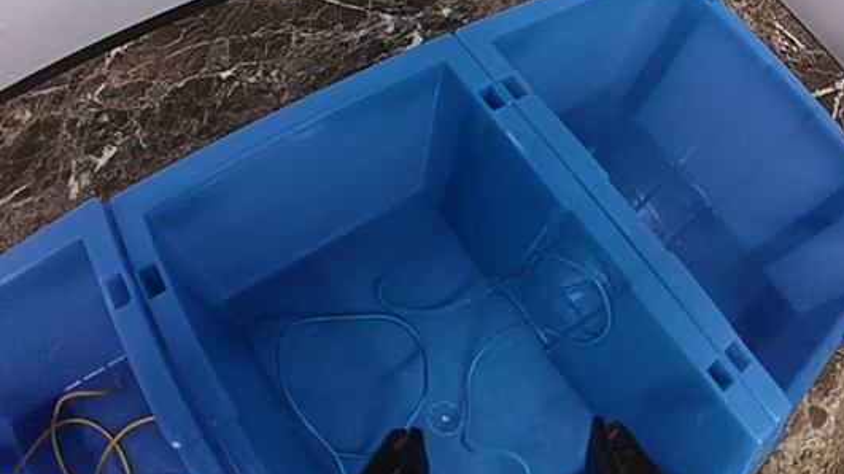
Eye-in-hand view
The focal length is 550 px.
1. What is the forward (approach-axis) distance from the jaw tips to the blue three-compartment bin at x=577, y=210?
In the pointing direction, the distance still to close between the jaws and the blue three-compartment bin at x=577, y=210 is 0.108 metres.
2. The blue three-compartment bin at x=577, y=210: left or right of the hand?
To reach the blue three-compartment bin at x=577, y=210, the hand has to go right.
